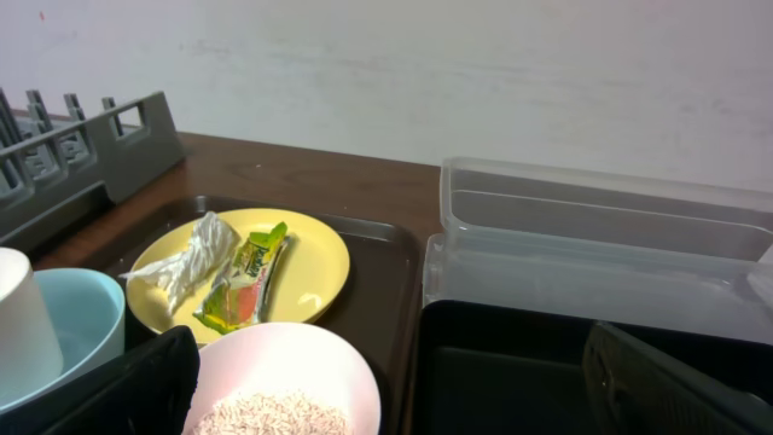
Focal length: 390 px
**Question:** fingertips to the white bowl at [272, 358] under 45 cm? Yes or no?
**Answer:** yes

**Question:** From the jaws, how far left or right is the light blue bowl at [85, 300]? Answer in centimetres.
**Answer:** left: 22.1 cm

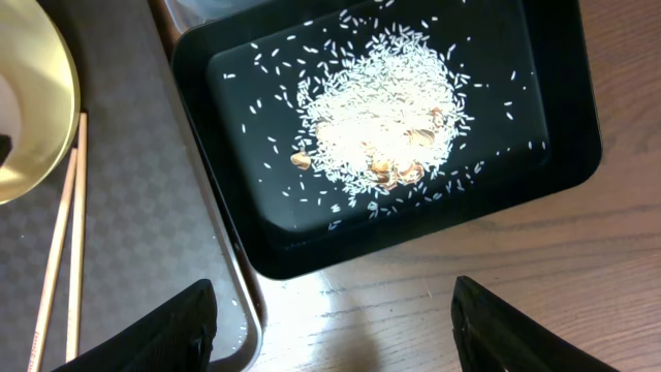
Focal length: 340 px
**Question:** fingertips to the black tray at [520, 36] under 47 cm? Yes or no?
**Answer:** yes

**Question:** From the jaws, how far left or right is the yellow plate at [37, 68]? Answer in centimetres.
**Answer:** left: 21.7 cm

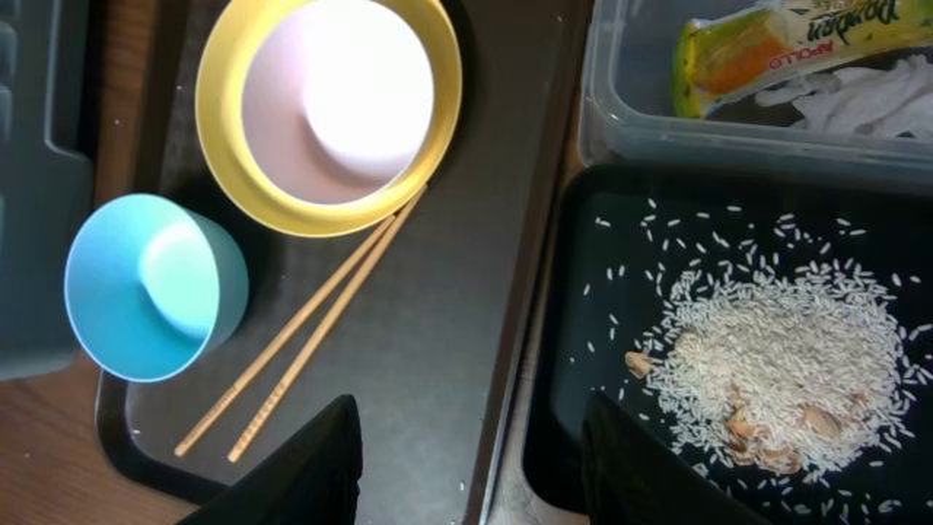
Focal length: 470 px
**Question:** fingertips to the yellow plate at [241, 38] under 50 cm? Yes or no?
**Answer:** yes

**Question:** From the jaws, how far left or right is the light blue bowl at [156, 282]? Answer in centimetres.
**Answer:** left: 23.0 cm

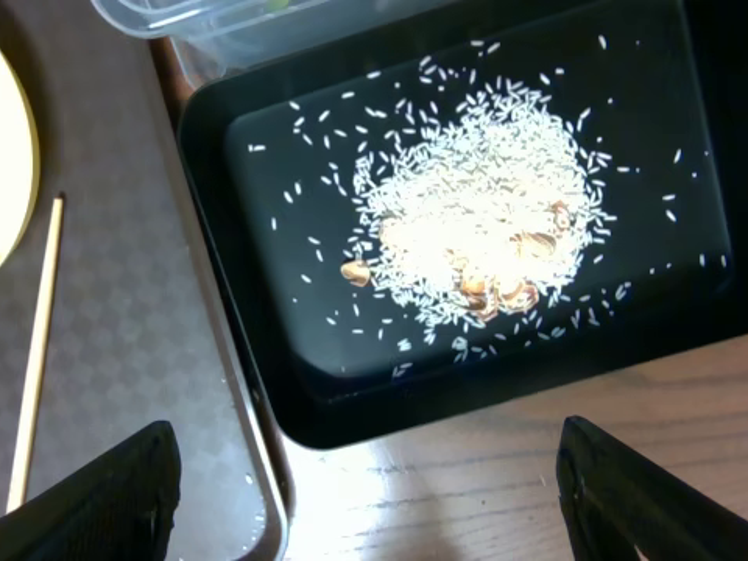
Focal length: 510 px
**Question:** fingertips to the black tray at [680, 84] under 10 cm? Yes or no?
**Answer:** no

